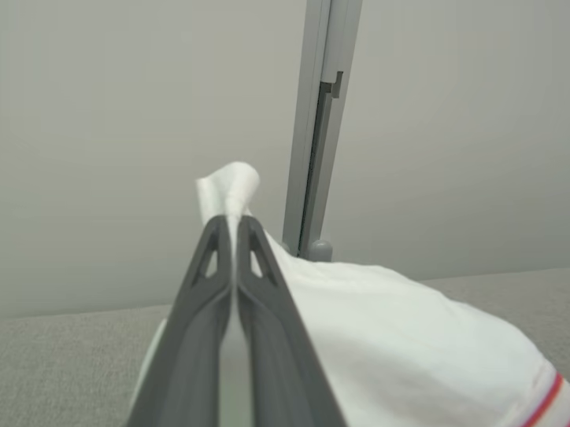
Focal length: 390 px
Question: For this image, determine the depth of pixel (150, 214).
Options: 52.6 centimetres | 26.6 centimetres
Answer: 52.6 centimetres

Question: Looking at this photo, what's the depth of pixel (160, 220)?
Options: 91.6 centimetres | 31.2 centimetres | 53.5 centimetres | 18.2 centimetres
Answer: 53.5 centimetres

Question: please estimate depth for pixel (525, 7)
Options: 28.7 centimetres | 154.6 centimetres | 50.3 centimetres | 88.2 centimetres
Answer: 50.3 centimetres

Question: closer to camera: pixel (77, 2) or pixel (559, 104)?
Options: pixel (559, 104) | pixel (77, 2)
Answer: pixel (77, 2)

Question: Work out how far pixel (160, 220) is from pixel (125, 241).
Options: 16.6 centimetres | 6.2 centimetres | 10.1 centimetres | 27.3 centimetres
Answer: 6.2 centimetres

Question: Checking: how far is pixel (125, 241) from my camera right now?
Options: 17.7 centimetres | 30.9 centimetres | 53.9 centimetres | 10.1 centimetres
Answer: 53.9 centimetres

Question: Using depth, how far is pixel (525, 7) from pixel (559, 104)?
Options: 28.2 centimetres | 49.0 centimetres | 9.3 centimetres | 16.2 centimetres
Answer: 16.2 centimetres

